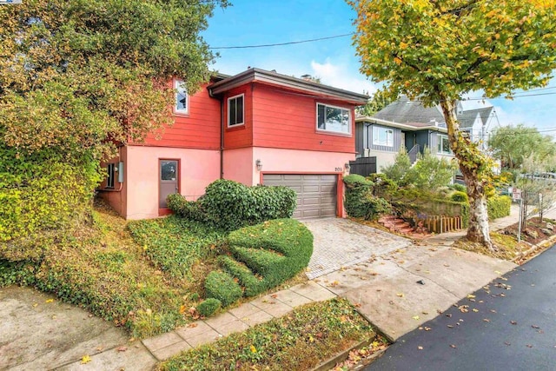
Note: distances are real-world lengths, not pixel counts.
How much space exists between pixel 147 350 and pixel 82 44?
6186mm

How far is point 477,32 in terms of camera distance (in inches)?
307

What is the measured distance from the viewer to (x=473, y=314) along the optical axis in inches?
220

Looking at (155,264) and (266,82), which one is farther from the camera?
(266,82)

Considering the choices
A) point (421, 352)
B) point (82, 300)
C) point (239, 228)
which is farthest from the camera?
point (239, 228)

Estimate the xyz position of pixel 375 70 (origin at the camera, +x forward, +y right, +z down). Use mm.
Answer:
(9211, 3077, -3611)

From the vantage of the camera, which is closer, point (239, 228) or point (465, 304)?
point (465, 304)

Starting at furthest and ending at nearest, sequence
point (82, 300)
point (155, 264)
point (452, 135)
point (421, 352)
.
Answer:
point (452, 135) → point (155, 264) → point (82, 300) → point (421, 352)

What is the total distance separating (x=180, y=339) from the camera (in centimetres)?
446

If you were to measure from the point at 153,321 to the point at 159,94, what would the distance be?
5219mm

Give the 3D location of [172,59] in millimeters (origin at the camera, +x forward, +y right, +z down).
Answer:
(7488, -2702, -3225)

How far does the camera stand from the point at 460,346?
4.51 m

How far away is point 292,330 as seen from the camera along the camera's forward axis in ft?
15.1

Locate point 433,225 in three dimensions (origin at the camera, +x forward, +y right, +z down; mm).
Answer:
(11695, 6200, 1598)

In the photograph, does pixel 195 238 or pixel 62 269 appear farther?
pixel 195 238

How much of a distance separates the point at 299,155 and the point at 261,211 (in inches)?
163

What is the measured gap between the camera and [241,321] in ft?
16.2

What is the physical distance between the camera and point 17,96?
5348mm

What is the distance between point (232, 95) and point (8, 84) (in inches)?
267

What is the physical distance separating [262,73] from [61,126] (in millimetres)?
6410

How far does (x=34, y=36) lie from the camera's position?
19.9ft

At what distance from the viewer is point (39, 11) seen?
612cm

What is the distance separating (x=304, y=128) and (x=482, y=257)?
7501 millimetres
